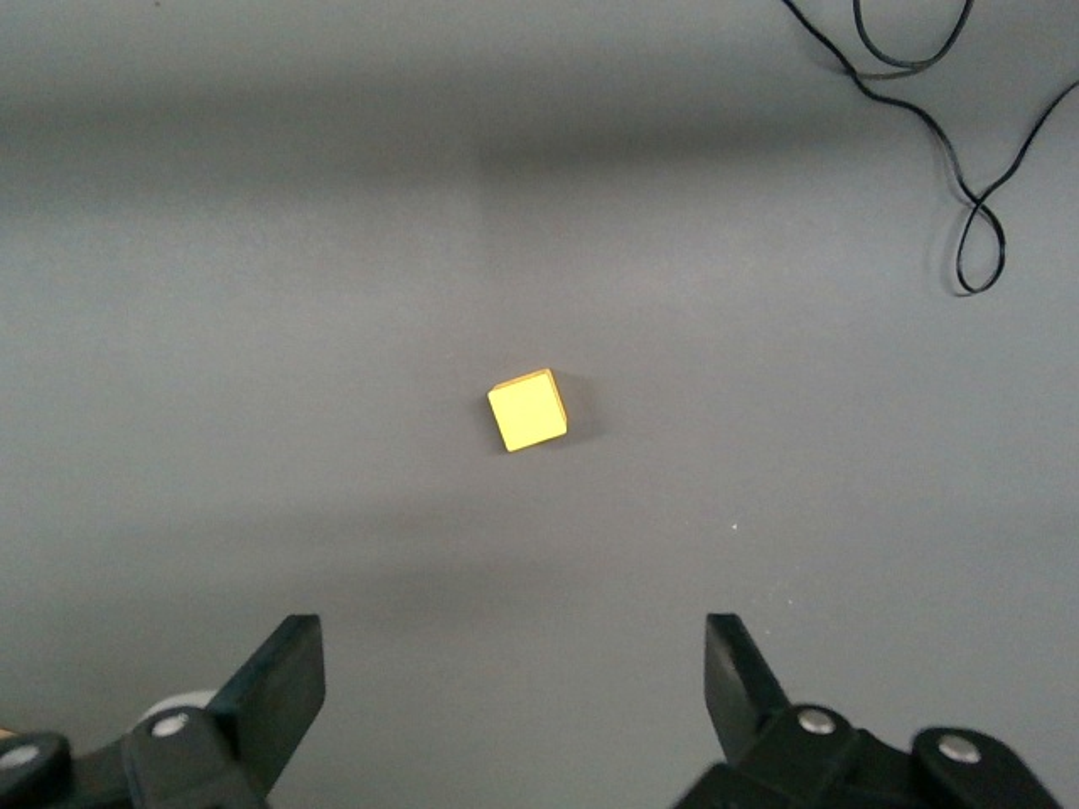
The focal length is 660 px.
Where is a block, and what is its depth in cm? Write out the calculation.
Position in the image: (526, 403)
Edge pixels: (517, 377), (539, 443)
Apparent span = sqrt((539 - 517)^2 + (443 - 377)^2) = 70 px
Physical span ≈ 5.4 cm
Depth = focal length * physical span / apparent span = 660 * 5.4 / 70 = 50.9 cm
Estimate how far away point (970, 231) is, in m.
0.53
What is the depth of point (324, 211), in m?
0.55
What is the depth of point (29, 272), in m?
0.56
